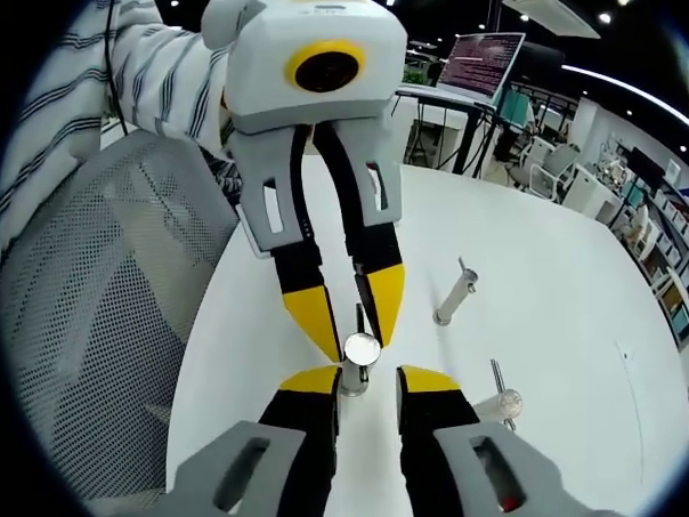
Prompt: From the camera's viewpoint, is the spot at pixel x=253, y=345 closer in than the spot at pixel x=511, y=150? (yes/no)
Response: yes

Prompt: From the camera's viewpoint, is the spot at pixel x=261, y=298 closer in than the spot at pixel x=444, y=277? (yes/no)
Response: yes

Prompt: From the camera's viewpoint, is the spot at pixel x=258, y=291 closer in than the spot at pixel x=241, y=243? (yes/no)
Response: yes

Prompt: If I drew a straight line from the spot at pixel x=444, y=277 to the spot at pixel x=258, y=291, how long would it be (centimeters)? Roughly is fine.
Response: 19 centimeters

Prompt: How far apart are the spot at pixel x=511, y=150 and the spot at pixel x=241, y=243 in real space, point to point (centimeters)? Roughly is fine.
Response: 420 centimeters

